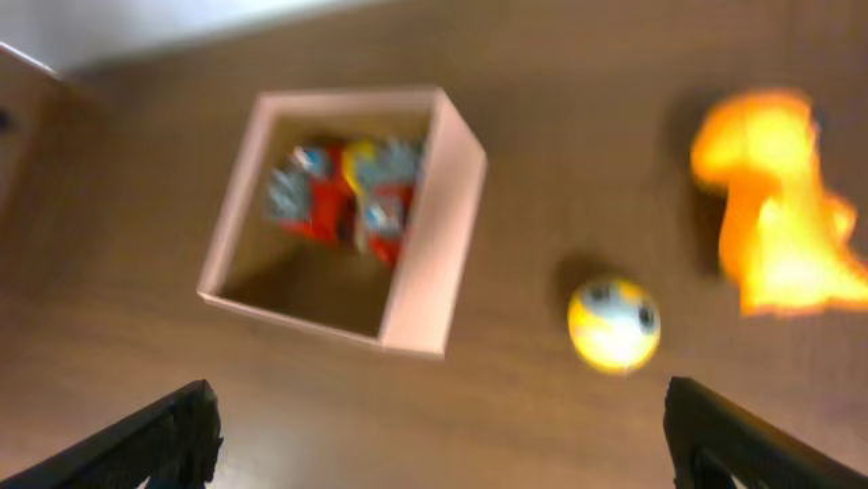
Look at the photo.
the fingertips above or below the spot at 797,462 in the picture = above
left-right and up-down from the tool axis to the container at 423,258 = left by 0.006 m / down by 0.072 m
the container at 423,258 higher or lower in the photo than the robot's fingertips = higher
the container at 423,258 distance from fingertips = 0.227 m
